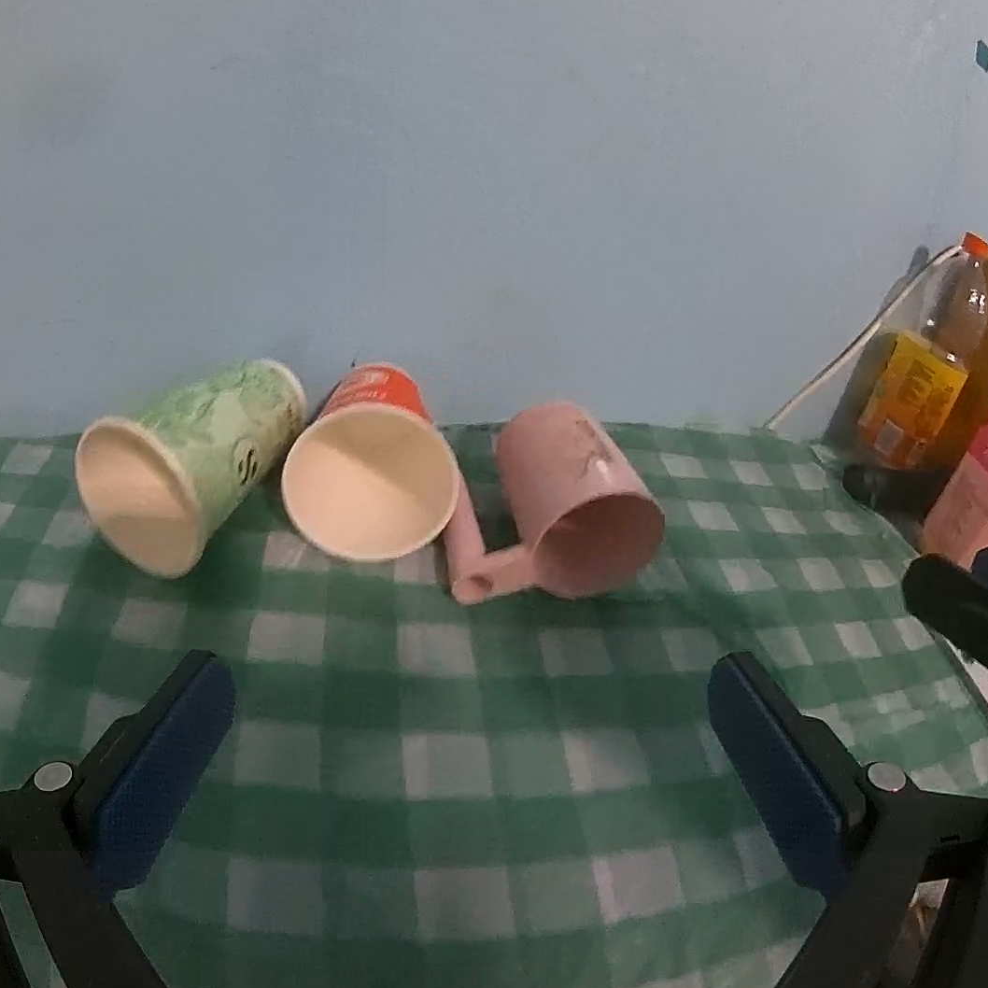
Would taping a card over the left half of the image leave the green patterned paper cup at <235, 432> mostly uncovered?

no

If something were placed exactly halfway between the pink plastic mug and the green patterned paper cup at <235, 432>, would it appear to the left of the pink plastic mug?

yes

Would light from a torch held at the red paper cup at <370, 483> have to travel left or right across the picture to reach the pink plastic mug?

right

